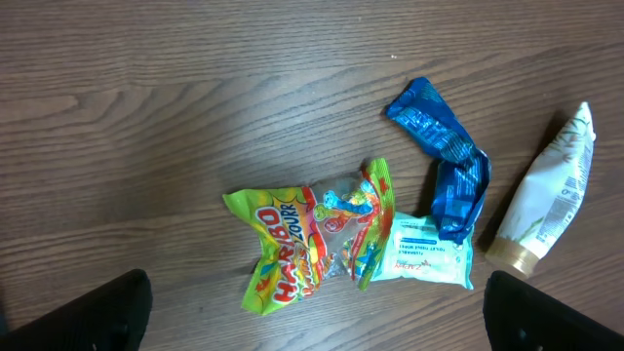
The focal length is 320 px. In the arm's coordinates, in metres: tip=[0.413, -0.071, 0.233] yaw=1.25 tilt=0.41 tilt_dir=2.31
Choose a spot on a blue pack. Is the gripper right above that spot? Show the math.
Blue pack: pixel (419, 110)
Going straight down, the gripper lands at: (266, 190)
Error right in the picture: about 0.155 m
Error up in the picture: about 0.079 m
Picture right, in the arm's axes = (cos(yaw), sin(yaw)) = (cos(1.25), sin(1.25)) = (0.315, 0.949)
Picture up, in the arm's axes = (-sin(yaw), cos(yaw)) = (-0.949, 0.315)
Move = error right * picture right + error up * picture up = 0.155 * (0.315, 0.949) + 0.079 * (-0.949, 0.315) = (-0.026, 0.172) m
New position = tip + move = (0.413, -0.071) + (-0.026, 0.172) = (0.387, 0.101) m
Distance to move = sqrt((-0.026)^2 + 0.172^2) = 0.174 m
Lined up (within 0.02 m)? 0.174 >= 0.02, so no
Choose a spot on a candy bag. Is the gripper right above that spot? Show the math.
Candy bag: pixel (423, 257)
Going straight down, the gripper lands at: (266, 190)
Error right in the picture: about 0.167 m
Error up in the picture: about -0.076 m
Picture right, in the arm's axes = (cos(yaw), sin(yaw)) = (cos(1.25), sin(1.25)) = (0.315, 0.949)
Picture up, in the arm's axes = (-sin(yaw), cos(yaw)) = (-0.949, 0.315)
Move = error right * picture right + error up * picture up = 0.167 * (0.315, 0.949) + (-0.076) * (-0.949, 0.315) = (0.125, 0.135) m
New position = tip + move = (0.413, -0.071) + (0.125, 0.135) = (0.538, 0.064) m
Distance to move = sqrt(0.125^2 + 0.135^2) = 0.184 m
Lined up (within 0.02 m)? 0.184 >= 0.02, so no
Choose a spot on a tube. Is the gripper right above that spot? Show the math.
Tube: pixel (549, 195)
Going straight down, the gripper lands at: (266, 190)
Error right in the picture: about 0.316 m
Error up in the picture: about -0.011 m
Picture right, in the arm's axes = (cos(yaw), sin(yaw)) = (cos(1.25), sin(1.25)) = (0.315, 0.949)
Picture up, in the arm's axes = (-sin(yaw), cos(yaw)) = (-0.949, 0.315)
Move = error right * picture right + error up * picture up = 0.316 * (0.315, 0.949) + (-0.011) * (-0.949, 0.315) = (0.110, 0.296) m
New position = tip + move = (0.413, -0.071) + (0.110, 0.296) = (0.523, 0.225) m
Distance to move = sqrt(0.110^2 + 0.296^2) = 0.316 m
Lined up (within 0.02 m)? 0.316 >= 0.02, so no
